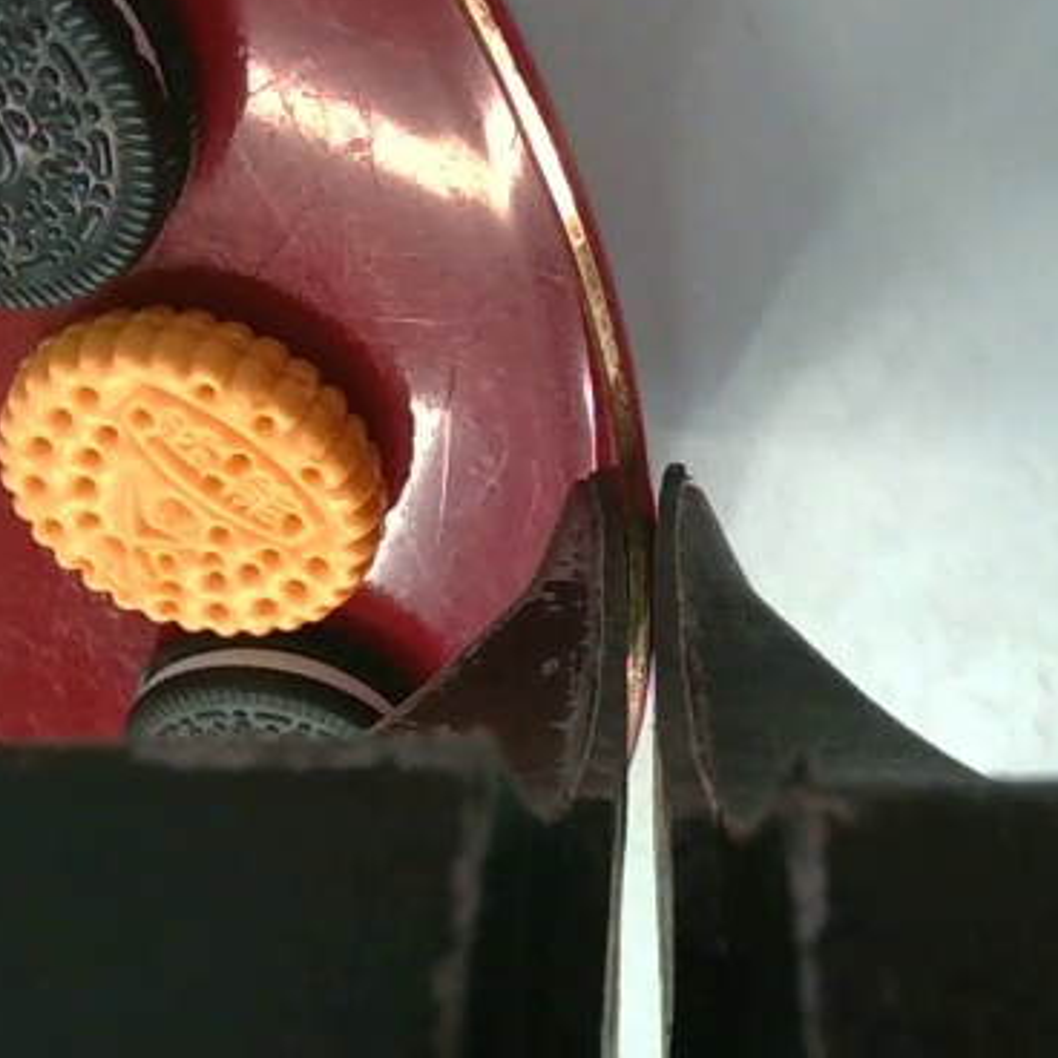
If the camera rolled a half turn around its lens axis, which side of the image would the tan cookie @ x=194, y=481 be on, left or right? right
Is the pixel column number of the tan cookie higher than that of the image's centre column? no
